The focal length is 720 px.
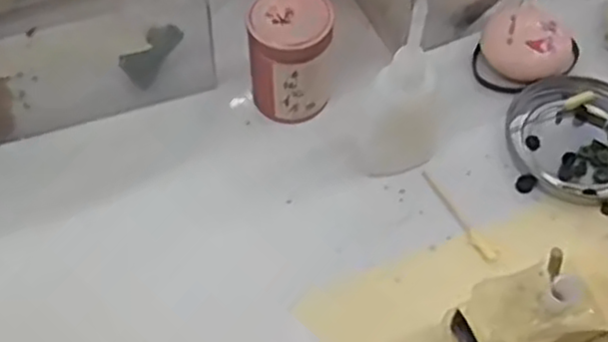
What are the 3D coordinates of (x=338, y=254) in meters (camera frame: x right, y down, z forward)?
(0.017, 0.042, 0.366)

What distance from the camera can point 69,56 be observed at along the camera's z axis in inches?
16.77

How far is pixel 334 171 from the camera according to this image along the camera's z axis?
1.286 feet

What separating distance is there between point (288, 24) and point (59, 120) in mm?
150

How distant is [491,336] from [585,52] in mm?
241

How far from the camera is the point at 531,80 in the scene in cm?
42.5

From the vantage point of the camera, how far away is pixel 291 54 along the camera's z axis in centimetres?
35.8

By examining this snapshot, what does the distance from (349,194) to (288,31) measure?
0.303ft

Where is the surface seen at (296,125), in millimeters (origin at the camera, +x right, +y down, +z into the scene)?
(-5, -26, 409)

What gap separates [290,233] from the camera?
37.2cm

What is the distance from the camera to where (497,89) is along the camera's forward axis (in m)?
0.42

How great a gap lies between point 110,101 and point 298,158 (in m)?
0.12

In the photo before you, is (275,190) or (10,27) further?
(10,27)

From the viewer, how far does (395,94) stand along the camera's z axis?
33.4cm

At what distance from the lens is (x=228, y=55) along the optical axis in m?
0.44

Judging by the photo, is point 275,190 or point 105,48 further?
point 105,48

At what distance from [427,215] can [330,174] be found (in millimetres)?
56

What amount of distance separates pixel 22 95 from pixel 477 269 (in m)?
0.27

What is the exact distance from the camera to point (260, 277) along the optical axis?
360 mm

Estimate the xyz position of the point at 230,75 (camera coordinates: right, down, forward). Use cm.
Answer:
(-4.5, -5.7, 42.9)
